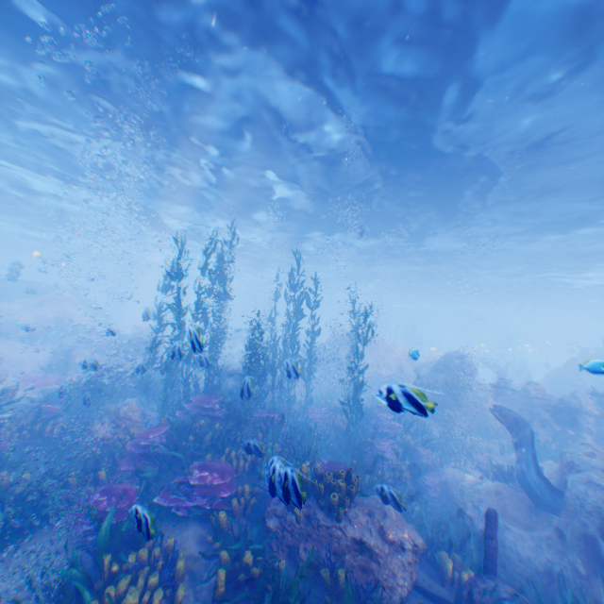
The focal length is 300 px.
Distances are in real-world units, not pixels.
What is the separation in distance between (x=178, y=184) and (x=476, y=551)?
68.5ft

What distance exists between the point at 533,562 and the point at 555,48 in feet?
41.7

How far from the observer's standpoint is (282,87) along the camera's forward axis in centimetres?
1024

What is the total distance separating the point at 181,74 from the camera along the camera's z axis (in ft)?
33.4

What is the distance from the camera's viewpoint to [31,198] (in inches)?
960

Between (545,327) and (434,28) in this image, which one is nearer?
(434,28)

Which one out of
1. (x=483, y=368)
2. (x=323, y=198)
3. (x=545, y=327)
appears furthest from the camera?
(x=545, y=327)

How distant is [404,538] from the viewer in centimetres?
600

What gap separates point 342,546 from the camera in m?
5.68

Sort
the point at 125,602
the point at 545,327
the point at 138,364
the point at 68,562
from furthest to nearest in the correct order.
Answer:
the point at 545,327 > the point at 138,364 > the point at 68,562 > the point at 125,602

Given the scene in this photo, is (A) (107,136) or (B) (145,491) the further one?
(A) (107,136)

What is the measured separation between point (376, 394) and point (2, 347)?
983 inches

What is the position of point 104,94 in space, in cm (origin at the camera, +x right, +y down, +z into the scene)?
(-760, -796, 1160)

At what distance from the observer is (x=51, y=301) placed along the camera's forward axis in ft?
90.7

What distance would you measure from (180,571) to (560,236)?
83.8 feet

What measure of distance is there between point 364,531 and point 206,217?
23135 millimetres

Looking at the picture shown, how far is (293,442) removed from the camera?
10.7 metres

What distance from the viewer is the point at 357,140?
12.5m

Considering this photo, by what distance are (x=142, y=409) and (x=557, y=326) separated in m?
86.7

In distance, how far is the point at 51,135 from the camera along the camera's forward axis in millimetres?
14844

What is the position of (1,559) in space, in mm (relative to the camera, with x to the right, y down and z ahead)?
(-5319, 4551, 5344)

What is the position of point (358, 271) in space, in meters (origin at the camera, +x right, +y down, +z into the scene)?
(6.87, -3.75, 36.97)

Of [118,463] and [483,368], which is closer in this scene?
[118,463]
